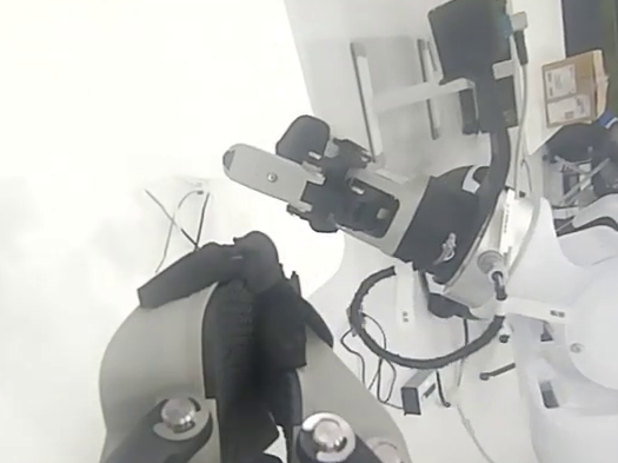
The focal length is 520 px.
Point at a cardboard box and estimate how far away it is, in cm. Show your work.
Position in the image: (575, 86)
Endpoints: (566, 60), (583, 121)
Span in the image = √((583 − 566)² + (121 − 60)²) = 63 px
Actual span ≈ 23.5 cm
Distance = focal length × actual span / span in the image = 520 × 23.5 / 63 = 194.0 cm
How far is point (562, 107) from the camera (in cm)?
200.6
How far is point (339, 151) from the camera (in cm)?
33.2
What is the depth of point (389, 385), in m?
2.291
